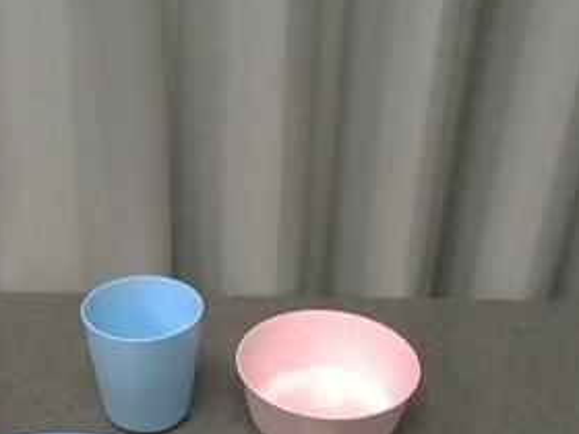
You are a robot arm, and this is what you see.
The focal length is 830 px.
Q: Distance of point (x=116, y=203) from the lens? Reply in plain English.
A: Looks like 65.0 centimetres.
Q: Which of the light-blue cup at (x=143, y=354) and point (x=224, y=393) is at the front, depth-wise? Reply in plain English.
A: That's the light-blue cup at (x=143, y=354).
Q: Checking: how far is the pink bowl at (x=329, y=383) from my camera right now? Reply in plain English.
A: 57.8 centimetres or so.
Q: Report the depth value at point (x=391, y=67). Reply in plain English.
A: Around 64.7 centimetres.
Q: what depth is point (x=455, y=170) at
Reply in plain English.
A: Its depth is about 70.6 centimetres.
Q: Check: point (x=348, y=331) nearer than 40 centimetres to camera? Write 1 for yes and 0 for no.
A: 0
